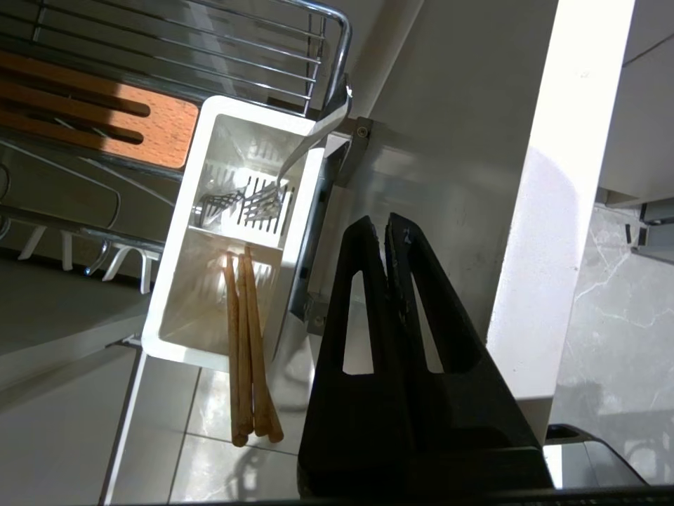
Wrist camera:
Need depth of the spot at [612, 204] from the camera. (Unit: inches) Roughly is fine.
Close to 36 in.
Need depth of the spot at [641, 276] from the camera. (Unit: inches) Roughly is fine.
Close to 37 in.
Need depth of the spot at [597, 241] from the camera. (Unit: inches) Roughly is fine.
Close to 37 in.
Need depth of the spot at [638, 279] from the camera. (Unit: inches) Roughly is fine.
Close to 37 in.
Need depth of the spot at [621, 199] from the camera. (Unit: inches) Roughly is fine.
Close to 36 in.
Compute the norm of the vector from the spot at [612, 204] to the spot at [638, 279]. (Unit: inches) Roughly is fine.
About 7 in apart.
What's the straight distance from the spot at [641, 276] over to the spot at [621, 199]? (Unit: inches) Roughly is fine.
Roughly 7 in in a straight line.
